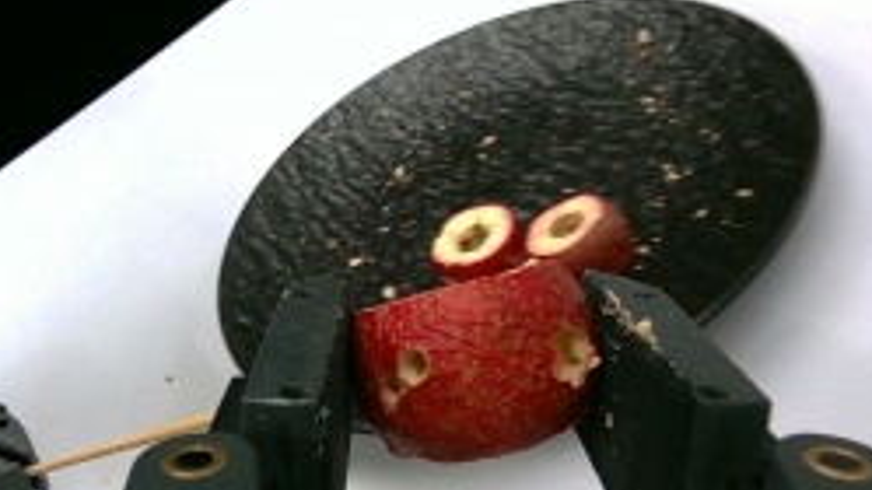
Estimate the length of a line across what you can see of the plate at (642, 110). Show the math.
Physical size ≈ 20.6 cm
Edge pixels: (251, 202), (819, 138)
Size in the image = √((819 − 251)² + (202 − 138)²) = 572 px
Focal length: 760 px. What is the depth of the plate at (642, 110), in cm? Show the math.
Depth = focal length × physical size ÷ size in the image = 760 × 20.6 ÷ 572 = 27.4 cm
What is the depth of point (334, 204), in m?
0.30
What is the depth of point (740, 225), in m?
0.20
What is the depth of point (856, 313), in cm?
19.2
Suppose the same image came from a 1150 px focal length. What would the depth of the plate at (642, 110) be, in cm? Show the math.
Depth = focal length × physical size ÷ size in the image = 1150 × 20.6 ÷ 572 = 41.4 cm
